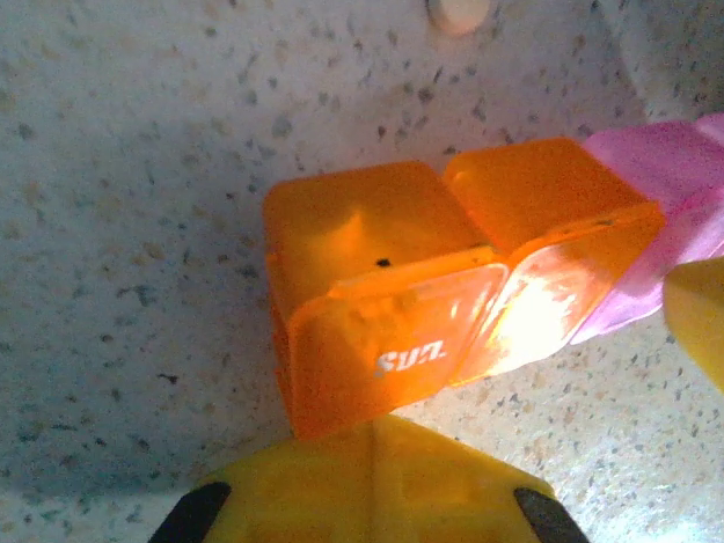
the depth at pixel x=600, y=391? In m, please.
It's roughly 0.117m from the lens.

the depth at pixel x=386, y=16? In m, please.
It's roughly 0.083m from the lens.

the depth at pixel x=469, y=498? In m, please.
It's roughly 0.061m from the lens.

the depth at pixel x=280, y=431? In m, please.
It's roughly 0.087m from the lens.

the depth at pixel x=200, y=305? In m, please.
It's roughly 0.078m from the lens.

